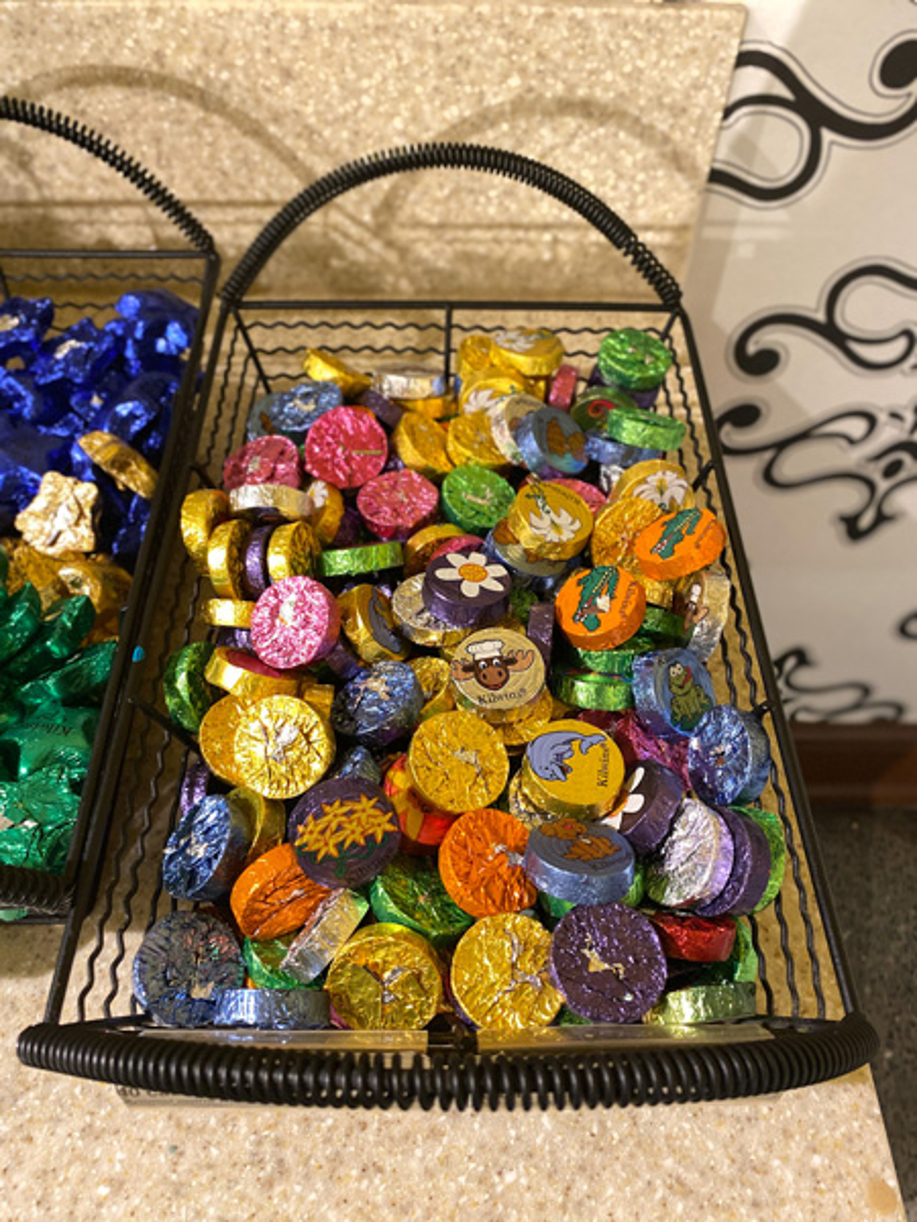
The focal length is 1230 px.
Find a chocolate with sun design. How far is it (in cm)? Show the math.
Pixel: (343, 831)
Opposite edges: (304, 872), (382, 793)
Size in pixels = sqrt((382 - 304)**2 + (872 - 793)**2) = 111 px
True size ~ 3.6 cm
Distance from the camera = focal length * true size / size in pixels = 1230 * 3.6 / 111 = 39.9 cm
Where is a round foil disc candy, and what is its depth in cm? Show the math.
Pixel: (274, 1009)
Opposite edges: (217, 1007), (329, 1009)
Size in pixels = sqrt((329 - 217)**2 + (1009 - 1007)**2) = 112 px
True size ~ 3.4 cm
Distance from the camera = focal length * true size / size in pixels = 1230 * 3.4 / 112 = 37.3 cm
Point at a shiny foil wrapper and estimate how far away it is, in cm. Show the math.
Pixel: (608, 962)
Opposite edges: (573, 909), (640, 1017)
Size in pixels = sqrt((640 - 573)**2 + (1017 - 909)**2) = 127 px
True size ~ 3.9 cm
Distance from the camera = focal length * true size / size in pixels = 1230 * 3.9 / 127 = 37.8 cm
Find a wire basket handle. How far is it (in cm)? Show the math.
Pixel: (451, 161)
Opposite edges: (284, 206), (626, 223)
Size in pixels = sqrt((626 - 284)**2 + (223 - 206)**2) = 342 px
True size ~ 13.7 cm
Distance from the camera = focal length * true size / size in pixels = 1230 * 13.7 / 342 = 49.3 cm
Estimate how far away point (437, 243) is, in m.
0.617
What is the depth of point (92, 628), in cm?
48.9
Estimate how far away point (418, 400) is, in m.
0.540
